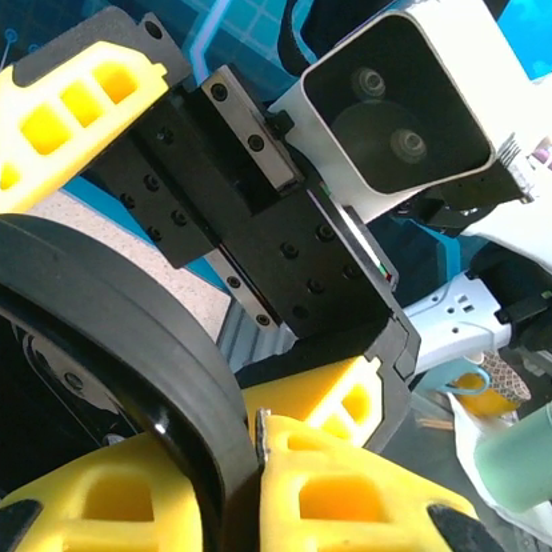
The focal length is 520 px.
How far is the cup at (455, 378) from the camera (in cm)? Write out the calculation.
Real span: about 10.9 cm
Opposite edges: (418, 385), (486, 373)
Span in the image = sqrt((486 - 418)^2 + (385 - 373)^2) = 69 px
Depth = focal length * real span / span in the image = 520 * 10.9 / 69 = 82.1 cm
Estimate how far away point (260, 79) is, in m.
0.654
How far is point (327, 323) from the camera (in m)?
0.183
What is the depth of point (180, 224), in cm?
18.7
